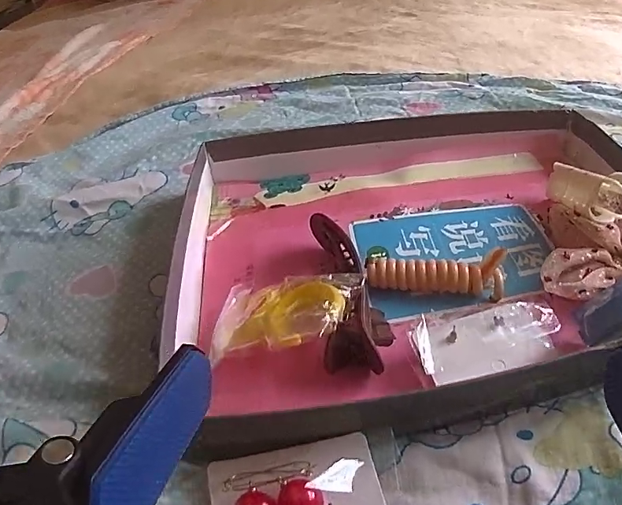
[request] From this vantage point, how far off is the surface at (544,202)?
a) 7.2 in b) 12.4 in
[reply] b
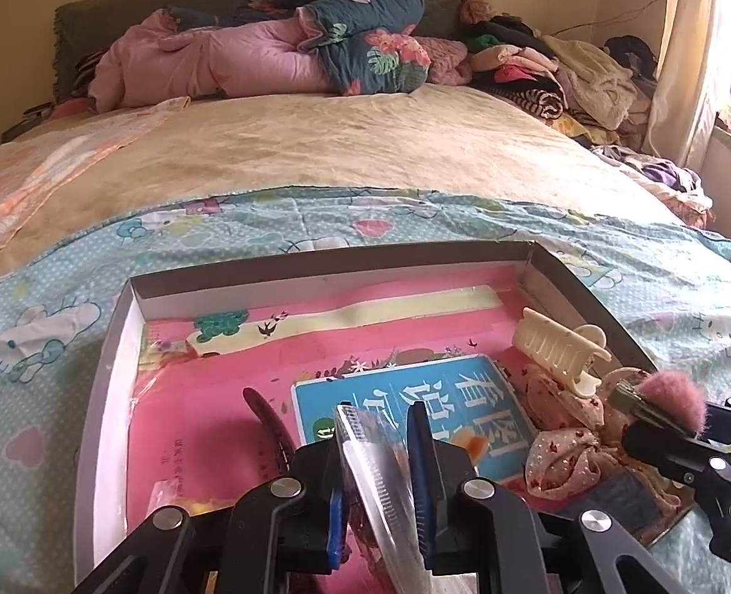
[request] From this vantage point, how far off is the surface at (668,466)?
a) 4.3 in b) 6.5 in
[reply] a
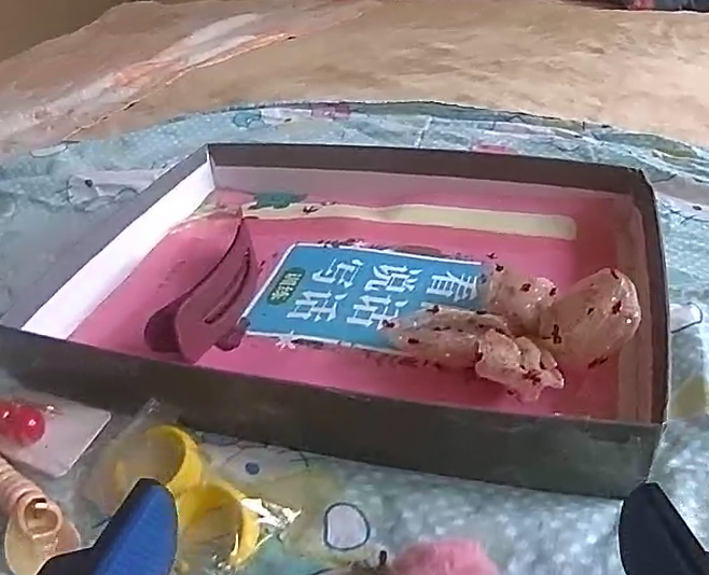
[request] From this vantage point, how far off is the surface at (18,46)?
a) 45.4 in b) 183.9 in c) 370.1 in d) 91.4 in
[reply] d
